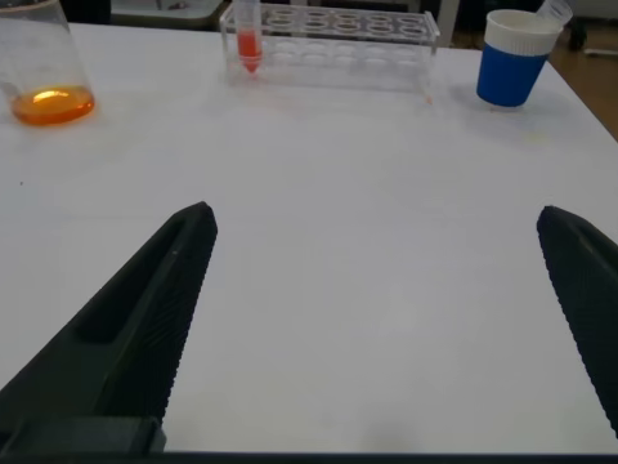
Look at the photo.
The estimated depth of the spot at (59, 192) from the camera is 36.4 cm.
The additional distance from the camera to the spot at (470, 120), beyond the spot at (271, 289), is 16.9 cm.
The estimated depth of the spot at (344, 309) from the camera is 27.7 cm.
